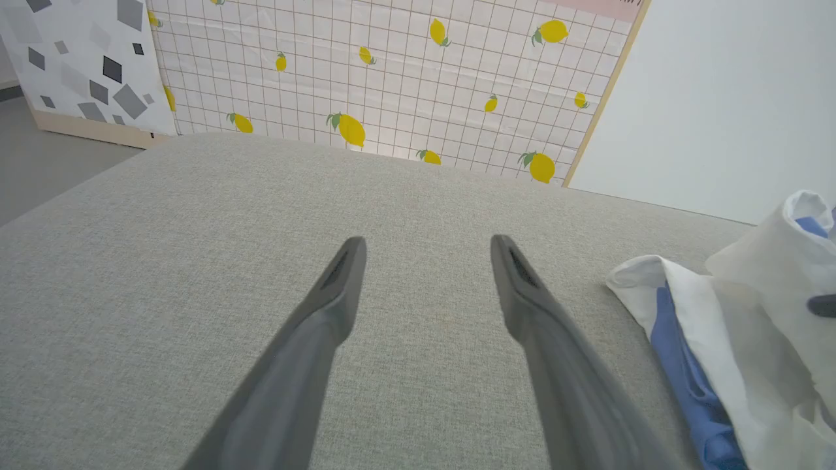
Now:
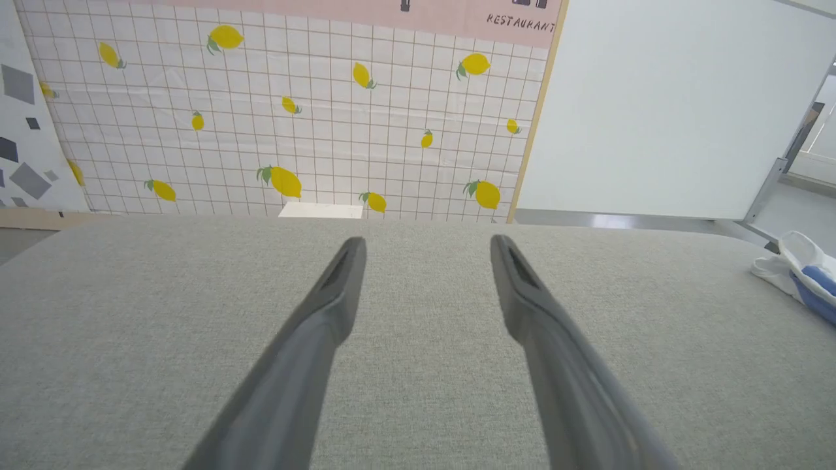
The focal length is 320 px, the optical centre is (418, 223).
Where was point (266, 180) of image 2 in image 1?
[334, 126]
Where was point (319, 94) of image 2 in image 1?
[395, 48]
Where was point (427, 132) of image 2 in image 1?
[492, 96]
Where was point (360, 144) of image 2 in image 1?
[425, 101]
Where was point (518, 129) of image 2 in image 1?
[586, 104]
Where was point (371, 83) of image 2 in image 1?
[445, 41]
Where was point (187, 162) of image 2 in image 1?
[266, 100]
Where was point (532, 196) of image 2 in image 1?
[587, 176]
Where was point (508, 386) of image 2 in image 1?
[554, 298]
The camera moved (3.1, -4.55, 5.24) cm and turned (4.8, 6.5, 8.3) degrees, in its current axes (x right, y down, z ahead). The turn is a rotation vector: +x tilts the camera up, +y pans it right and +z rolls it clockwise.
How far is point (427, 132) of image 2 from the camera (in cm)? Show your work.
Match in image 1: (492, 96)
Lens distortion: small
Without the rotation = (492, 96) rotated by (-4.8, -6.5, -8.3) degrees = (437, 122)
Parallax in x = 437 − 427 = 10 px
Pixels from centre = 437 − 418 = 19 px
Depth = (focal length × move right − pixels from centre × move ahead) ÷ parallax = (320 × 3.1 − 19 × 5.24) ÷ 10 = (992 − 99.56) ÷ 10 = 892.44 ÷ 10 = 89.2 cm
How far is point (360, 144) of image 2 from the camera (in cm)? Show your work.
Match in image 1: (425, 101)
Lens distortion: small
Without the rotation = (425, 101) rotated by (-4.8, -6.5, -8.3) degrees = (374, 133)
Parallax in x = 374 − 360 = 14 px
Pixels from centre = 374 − 418 = -44 px
Depth = (focal length × move right − pixels from centre × move ahead) ÷ parallax = (320 × 3.1 − (-44) × 5.24) ÷ 14 = (992 − (-230.56)) ÷ 14 = 1222.56 ÷ 14 = 87.3 cm
